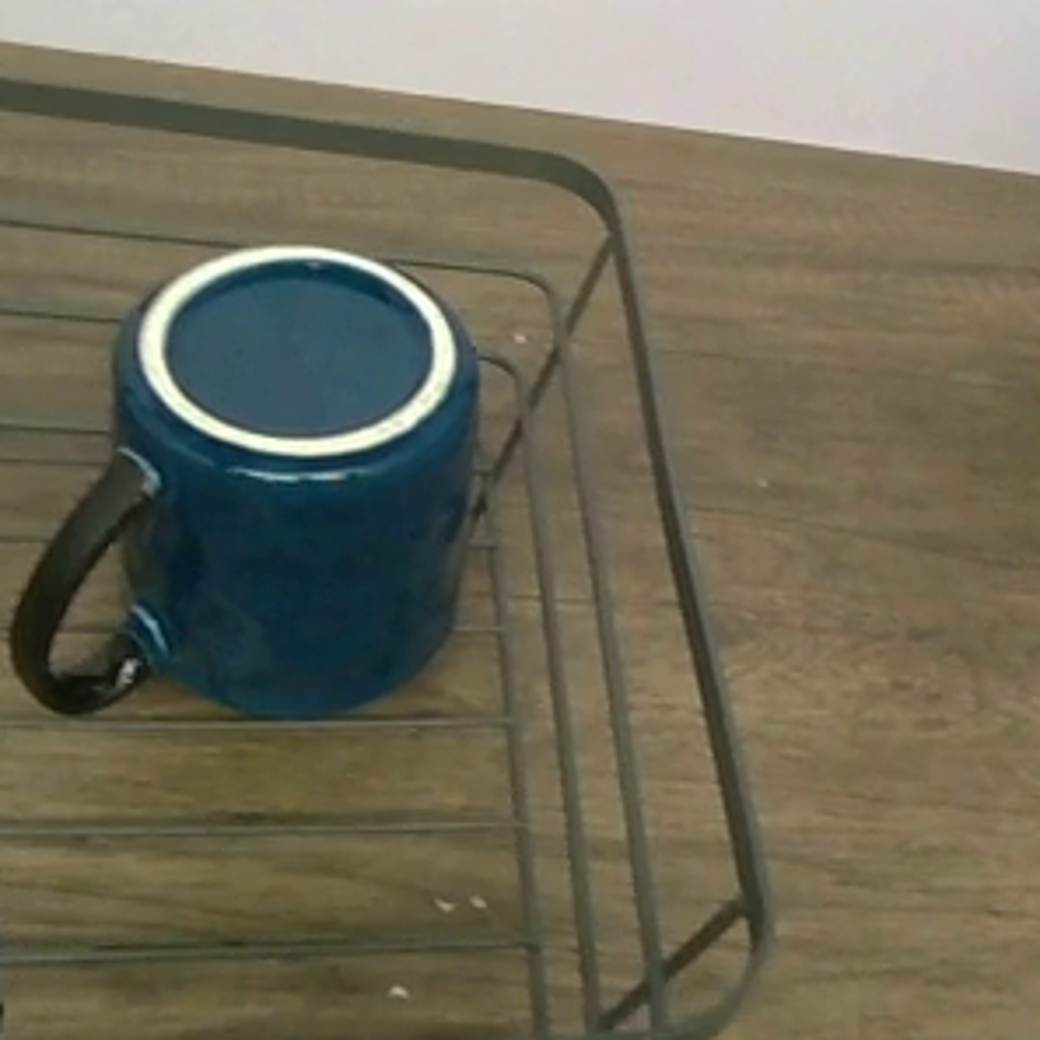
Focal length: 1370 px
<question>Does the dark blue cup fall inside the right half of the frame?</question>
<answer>No.</answer>
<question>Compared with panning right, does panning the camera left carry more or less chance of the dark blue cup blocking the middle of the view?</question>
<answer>More.</answer>
